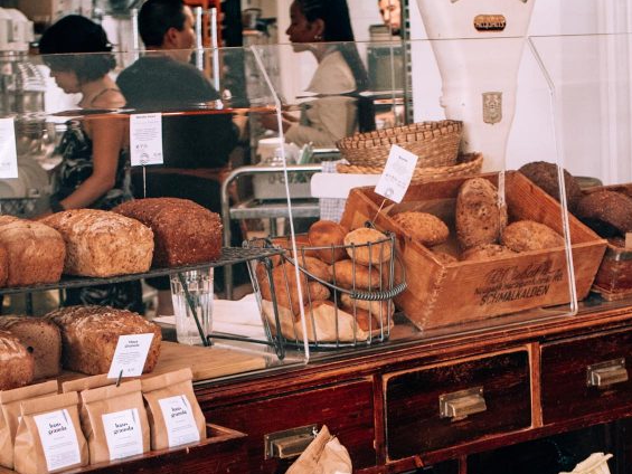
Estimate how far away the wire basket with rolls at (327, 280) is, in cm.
205.5
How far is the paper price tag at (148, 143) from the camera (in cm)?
207.2
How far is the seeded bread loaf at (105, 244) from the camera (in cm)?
184.2
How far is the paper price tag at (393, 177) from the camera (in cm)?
219.7
